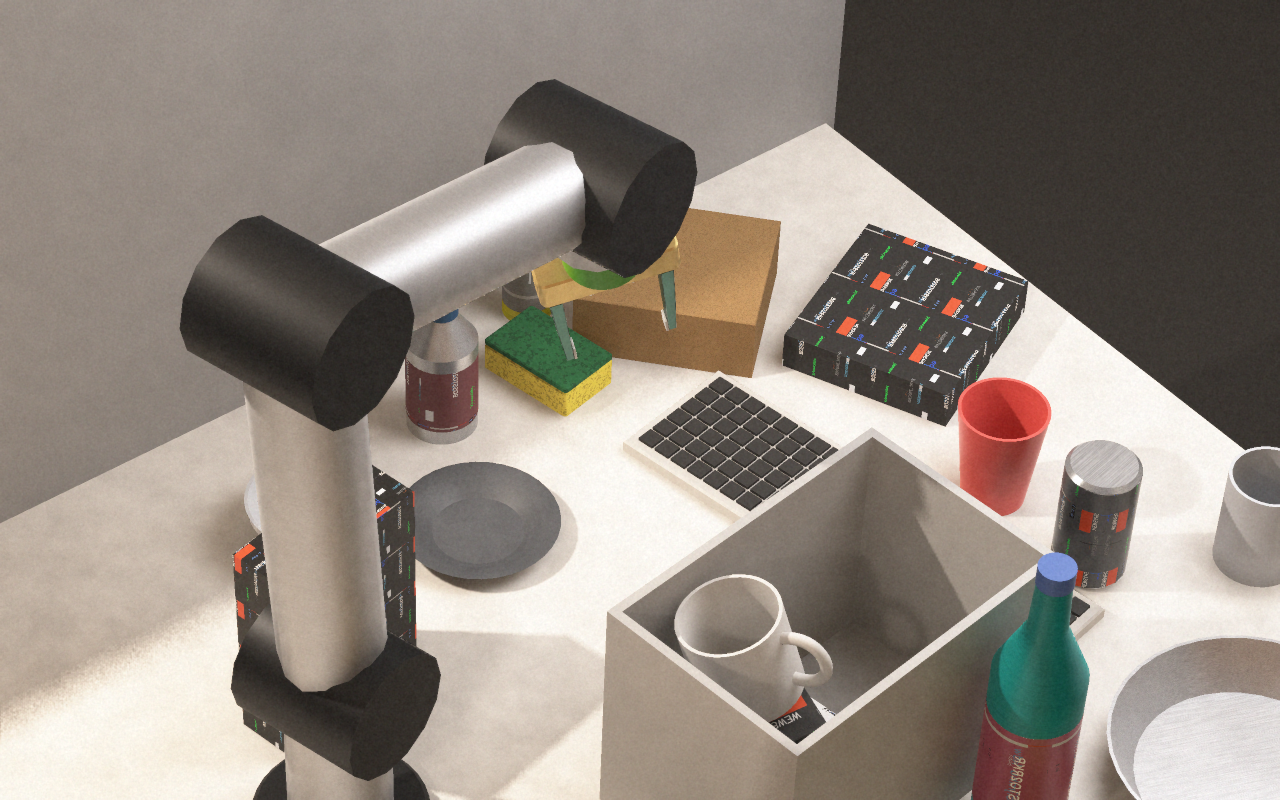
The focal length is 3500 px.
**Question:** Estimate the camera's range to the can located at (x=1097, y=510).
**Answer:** 2.94 metres

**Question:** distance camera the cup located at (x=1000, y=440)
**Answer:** 3.00 metres

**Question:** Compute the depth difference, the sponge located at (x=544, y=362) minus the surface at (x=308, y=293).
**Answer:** 0.82 metres

